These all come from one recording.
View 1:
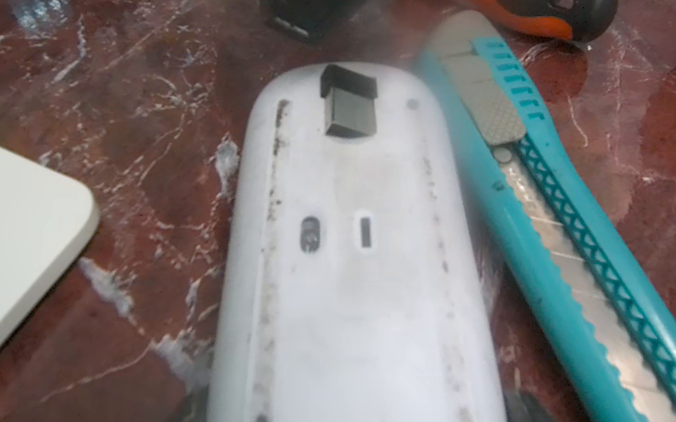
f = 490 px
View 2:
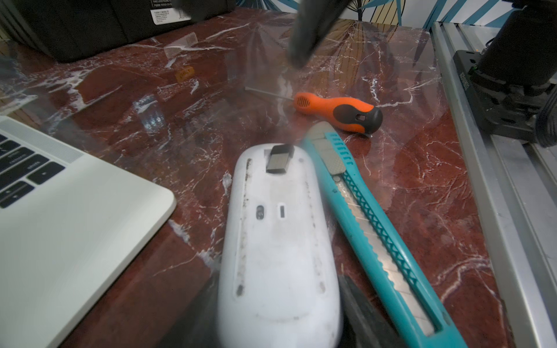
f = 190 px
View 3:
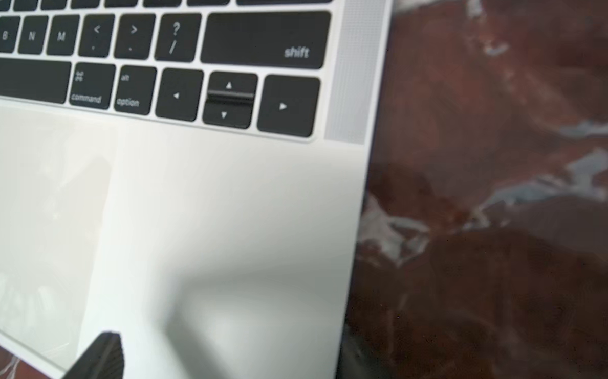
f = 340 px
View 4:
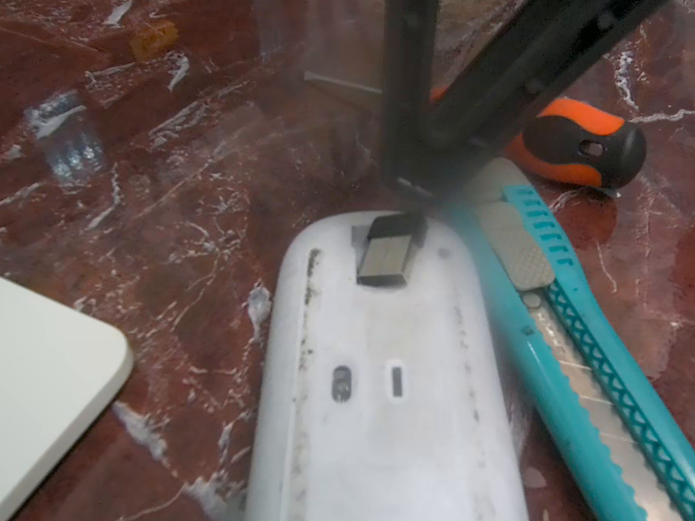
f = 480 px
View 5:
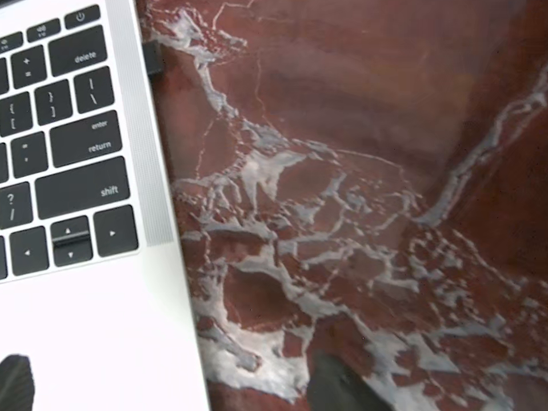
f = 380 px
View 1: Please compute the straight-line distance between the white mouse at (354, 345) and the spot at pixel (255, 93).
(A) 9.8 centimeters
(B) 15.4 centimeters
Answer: A
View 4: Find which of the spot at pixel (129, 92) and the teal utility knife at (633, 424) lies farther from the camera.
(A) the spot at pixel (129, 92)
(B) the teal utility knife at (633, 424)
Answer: A
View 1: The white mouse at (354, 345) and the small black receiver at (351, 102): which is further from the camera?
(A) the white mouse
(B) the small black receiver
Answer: B
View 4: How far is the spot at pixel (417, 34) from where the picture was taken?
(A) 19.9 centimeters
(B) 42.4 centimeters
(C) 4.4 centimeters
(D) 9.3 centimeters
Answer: D
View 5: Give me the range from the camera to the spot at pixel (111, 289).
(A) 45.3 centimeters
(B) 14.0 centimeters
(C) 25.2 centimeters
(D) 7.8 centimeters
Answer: B
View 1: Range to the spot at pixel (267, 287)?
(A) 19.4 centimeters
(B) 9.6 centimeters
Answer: B
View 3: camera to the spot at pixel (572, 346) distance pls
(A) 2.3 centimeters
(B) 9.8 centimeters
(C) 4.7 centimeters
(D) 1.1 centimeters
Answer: B
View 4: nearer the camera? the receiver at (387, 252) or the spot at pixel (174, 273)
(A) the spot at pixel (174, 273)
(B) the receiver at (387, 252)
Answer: B
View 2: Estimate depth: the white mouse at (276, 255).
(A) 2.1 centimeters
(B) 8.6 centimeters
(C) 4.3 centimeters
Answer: B
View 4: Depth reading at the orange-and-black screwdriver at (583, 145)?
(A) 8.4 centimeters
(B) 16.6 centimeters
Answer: B
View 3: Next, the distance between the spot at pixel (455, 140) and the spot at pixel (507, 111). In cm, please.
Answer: 1.3 centimeters.
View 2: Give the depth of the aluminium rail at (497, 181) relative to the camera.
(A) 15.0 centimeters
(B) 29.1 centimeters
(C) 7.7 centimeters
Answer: A
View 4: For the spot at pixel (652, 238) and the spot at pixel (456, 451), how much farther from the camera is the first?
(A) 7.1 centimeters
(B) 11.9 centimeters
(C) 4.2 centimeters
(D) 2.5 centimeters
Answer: A
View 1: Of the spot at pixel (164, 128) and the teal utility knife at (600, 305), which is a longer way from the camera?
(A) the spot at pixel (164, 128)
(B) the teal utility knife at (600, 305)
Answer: A
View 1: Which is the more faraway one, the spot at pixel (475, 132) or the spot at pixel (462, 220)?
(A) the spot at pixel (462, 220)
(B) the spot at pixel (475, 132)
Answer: B
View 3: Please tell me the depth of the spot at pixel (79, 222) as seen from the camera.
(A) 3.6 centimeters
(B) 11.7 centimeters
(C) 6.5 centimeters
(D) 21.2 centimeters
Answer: B
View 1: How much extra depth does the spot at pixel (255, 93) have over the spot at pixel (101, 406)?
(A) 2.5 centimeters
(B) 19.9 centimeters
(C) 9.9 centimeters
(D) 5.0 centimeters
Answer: D
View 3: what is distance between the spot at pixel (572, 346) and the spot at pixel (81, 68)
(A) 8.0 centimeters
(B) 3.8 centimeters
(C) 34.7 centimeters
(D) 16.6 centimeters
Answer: D
